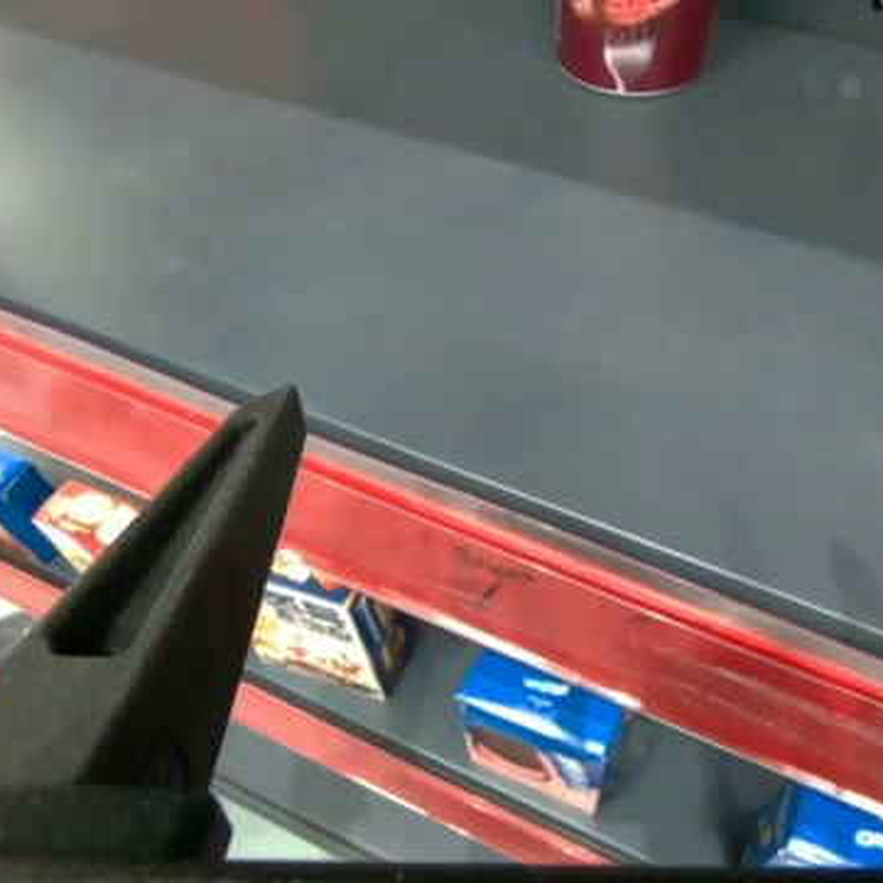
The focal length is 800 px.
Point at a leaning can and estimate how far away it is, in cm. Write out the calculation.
Pixel: (634, 38)
Endpoints: (558, 47), (705, 47)
Size in pixels = 705 - 558 = 147 px
Actual size: about 6.4 cm
Depth = focal length * actual size / size in pixels = 800 * 6.4 / 147 = 34.8 cm
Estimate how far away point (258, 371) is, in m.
0.260
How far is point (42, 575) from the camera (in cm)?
64.0
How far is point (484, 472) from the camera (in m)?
0.244
